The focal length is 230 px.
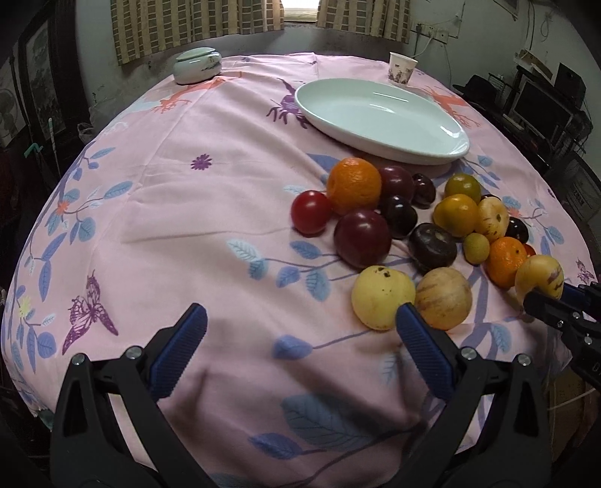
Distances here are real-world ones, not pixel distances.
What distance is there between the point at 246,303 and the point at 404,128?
30.7 cm

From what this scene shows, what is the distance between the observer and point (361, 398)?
0.093m

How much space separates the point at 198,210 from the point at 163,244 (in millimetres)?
43

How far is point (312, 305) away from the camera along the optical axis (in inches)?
5.48

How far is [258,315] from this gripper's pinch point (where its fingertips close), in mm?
27

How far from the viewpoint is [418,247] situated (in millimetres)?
149

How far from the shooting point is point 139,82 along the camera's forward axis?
2.804ft

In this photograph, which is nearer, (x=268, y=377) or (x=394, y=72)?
(x=268, y=377)

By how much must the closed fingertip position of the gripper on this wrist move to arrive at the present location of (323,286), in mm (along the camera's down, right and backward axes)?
(-3, 15, -17)

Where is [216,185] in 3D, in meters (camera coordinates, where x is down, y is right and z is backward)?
(-0.050, -0.079, -0.205)

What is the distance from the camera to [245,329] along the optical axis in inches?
4.87

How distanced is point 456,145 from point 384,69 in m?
0.471

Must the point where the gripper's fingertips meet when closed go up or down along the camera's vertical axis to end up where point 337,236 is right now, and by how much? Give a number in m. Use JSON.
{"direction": "up", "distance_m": 0.036}

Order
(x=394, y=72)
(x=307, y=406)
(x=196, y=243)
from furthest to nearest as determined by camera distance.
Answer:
(x=394, y=72) → (x=196, y=243) → (x=307, y=406)

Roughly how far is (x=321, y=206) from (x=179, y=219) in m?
0.120

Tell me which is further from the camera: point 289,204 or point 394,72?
point 394,72

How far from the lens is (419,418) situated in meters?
0.083

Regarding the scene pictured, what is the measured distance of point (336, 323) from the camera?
130 mm

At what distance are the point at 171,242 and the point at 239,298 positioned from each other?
77 millimetres

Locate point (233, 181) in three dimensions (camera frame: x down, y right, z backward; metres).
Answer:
(-0.054, -0.063, -0.209)

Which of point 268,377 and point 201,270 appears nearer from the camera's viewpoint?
point 268,377

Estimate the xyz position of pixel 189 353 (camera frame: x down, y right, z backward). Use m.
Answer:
(0.051, -0.049, -0.085)

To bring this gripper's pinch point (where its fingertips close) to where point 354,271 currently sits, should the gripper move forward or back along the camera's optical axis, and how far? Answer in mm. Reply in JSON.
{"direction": "forward", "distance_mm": 24}

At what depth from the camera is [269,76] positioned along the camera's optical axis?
0.397 meters

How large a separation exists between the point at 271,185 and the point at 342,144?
101 mm

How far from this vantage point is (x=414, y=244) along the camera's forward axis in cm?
15.3

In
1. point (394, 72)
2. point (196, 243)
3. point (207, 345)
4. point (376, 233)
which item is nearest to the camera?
point (207, 345)
